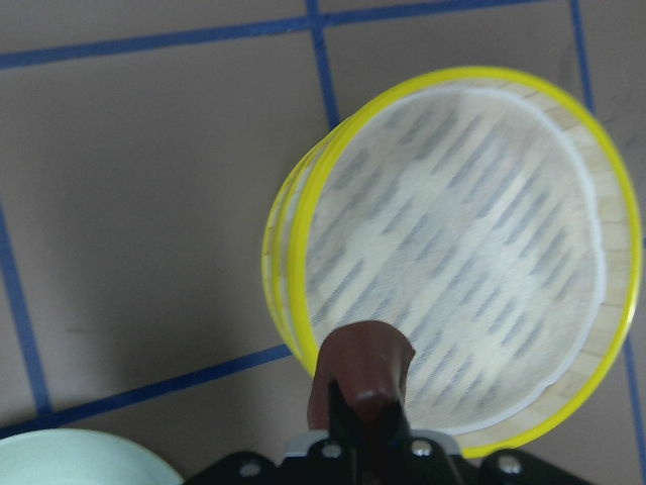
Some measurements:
The surface at (x=126, y=88) appears at a camera distance of 326 millimeters.
The surface at (x=338, y=302) appears at a camera distance of 277 millimeters.
The surface at (x=225, y=96) appears at a camera distance of 343 millimeters.
The surface at (x=100, y=450) appears at a camera distance of 319 millimeters.
The surface at (x=366, y=348) appears at a camera distance of 143 millimeters.
The surface at (x=625, y=269) appears at a camera distance of 294 millimeters.
Looking through the camera, the surface at (x=236, y=102) is about 345 millimeters away.
